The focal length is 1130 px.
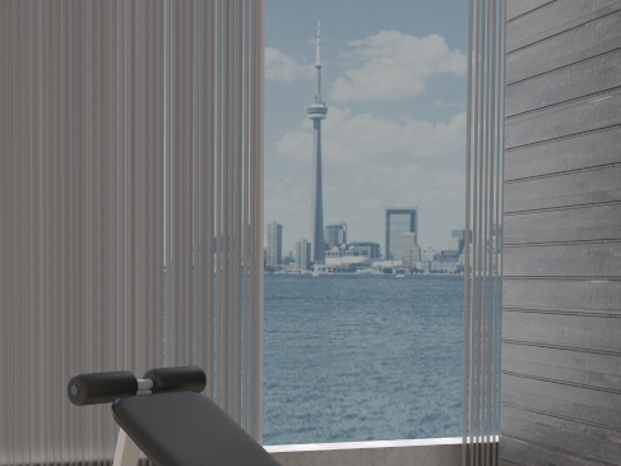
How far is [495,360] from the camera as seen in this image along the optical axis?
500 cm

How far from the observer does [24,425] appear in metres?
4.37

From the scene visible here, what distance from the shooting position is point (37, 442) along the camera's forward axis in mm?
4408

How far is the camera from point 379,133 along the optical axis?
112ft

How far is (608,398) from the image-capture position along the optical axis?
148 inches

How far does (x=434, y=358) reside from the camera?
110ft

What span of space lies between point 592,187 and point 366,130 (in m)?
30.6

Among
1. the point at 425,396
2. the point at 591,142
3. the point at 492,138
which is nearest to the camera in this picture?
the point at 591,142

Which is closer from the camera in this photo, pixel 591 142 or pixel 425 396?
pixel 591 142

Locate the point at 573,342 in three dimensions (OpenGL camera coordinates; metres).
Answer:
(0.94, -0.39, -3.99)

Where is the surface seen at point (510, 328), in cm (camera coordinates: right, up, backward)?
(79, -38, -443)

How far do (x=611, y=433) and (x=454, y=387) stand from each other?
3018cm

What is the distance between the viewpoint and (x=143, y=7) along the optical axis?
4572mm

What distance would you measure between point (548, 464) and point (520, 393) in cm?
33

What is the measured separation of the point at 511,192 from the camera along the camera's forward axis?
4462 millimetres

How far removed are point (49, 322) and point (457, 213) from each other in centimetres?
2974

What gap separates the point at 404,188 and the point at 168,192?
29659 mm

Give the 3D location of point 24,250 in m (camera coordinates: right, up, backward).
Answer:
(-1.10, -0.07, -4.40)

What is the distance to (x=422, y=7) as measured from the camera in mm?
34134

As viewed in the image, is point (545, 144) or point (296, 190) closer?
point (545, 144)

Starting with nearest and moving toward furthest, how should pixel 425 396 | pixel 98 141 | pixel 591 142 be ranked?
pixel 591 142, pixel 98 141, pixel 425 396

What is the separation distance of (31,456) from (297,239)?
99.4 ft

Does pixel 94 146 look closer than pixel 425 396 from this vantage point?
Yes
